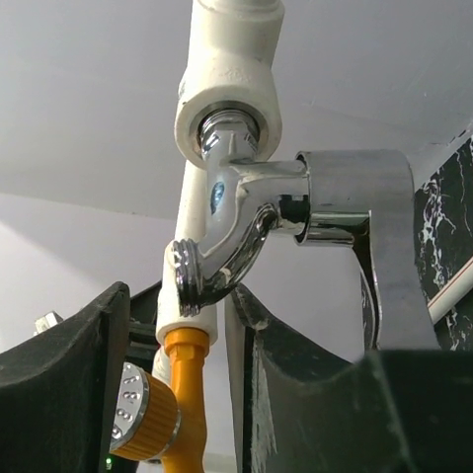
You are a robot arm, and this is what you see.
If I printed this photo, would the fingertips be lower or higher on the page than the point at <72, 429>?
The fingertips are higher in the photo.
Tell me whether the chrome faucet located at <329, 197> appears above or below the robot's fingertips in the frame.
In the frame, the chrome faucet located at <329, 197> is above the robot's fingertips.
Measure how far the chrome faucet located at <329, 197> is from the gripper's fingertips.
6.3 cm away.
